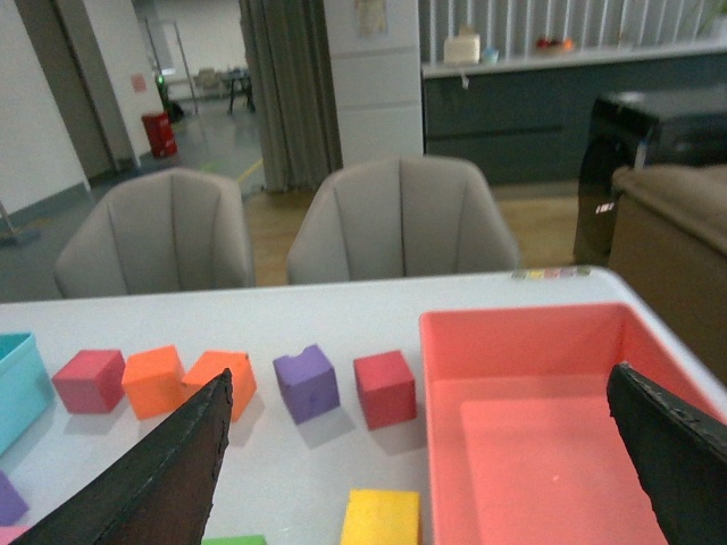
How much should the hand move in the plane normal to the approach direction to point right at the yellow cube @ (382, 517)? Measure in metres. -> right 0.006; down 0.266
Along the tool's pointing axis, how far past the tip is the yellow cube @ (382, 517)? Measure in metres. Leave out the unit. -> 0.134
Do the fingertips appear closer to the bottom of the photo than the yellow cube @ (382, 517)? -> no
